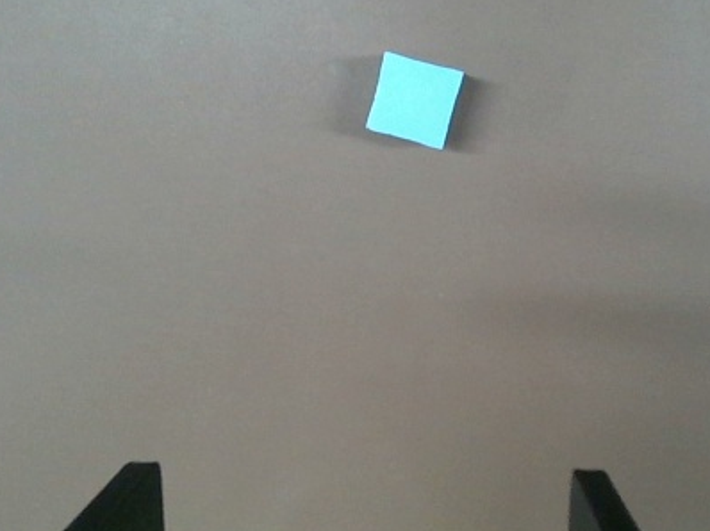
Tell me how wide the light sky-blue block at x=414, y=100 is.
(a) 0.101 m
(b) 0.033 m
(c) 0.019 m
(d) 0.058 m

(d) 0.058 m

